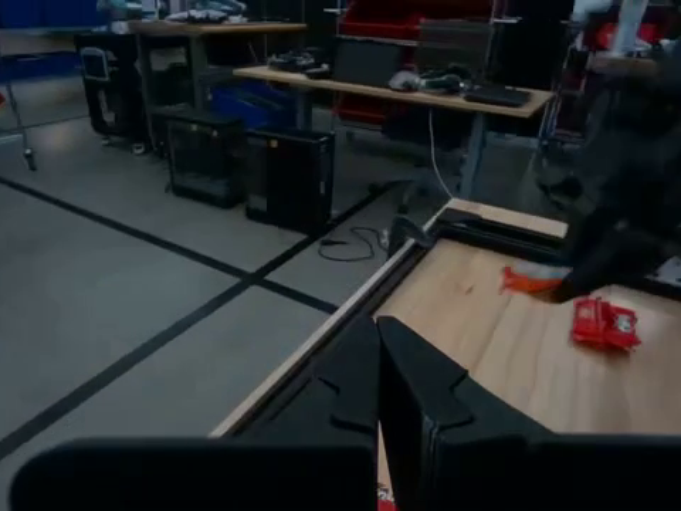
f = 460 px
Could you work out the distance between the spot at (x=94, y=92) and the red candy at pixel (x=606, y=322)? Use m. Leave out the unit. 4.22
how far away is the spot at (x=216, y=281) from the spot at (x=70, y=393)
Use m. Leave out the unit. 0.80
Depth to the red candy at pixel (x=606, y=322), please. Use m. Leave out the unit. 0.53
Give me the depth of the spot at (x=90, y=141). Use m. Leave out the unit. 4.02
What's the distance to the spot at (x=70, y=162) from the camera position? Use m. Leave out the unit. 3.53
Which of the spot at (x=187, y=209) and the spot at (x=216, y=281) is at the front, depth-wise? spot at (x=216, y=281)
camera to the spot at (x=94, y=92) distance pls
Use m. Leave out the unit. 3.74
